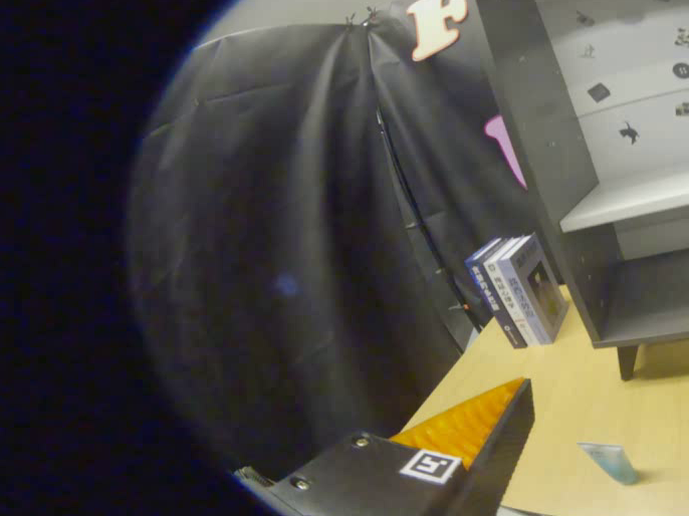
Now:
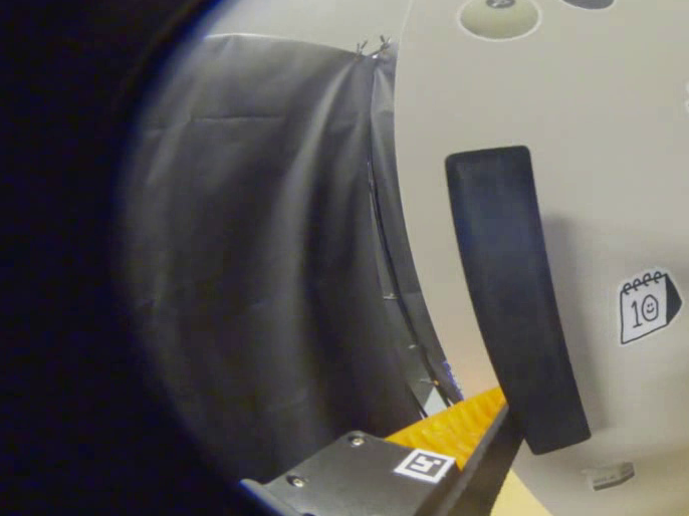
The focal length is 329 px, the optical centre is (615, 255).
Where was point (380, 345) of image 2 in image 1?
[407, 275]
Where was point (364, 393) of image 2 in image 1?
[393, 325]
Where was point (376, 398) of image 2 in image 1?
[405, 332]
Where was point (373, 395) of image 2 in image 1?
[402, 329]
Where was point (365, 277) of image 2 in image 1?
[385, 210]
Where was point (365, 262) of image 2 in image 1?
[384, 196]
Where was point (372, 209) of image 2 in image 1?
[385, 148]
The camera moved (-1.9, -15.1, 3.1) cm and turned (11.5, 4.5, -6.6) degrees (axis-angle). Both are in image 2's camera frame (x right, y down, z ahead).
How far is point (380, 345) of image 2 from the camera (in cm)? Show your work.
In image 1: (407, 275)
Lens distortion: too large to triangulate
Depth by eye ≈ 76.2 cm
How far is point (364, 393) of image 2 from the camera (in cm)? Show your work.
In image 1: (393, 325)
Lens distortion: too large to triangulate
Depth by eye ≈ 67.1 cm
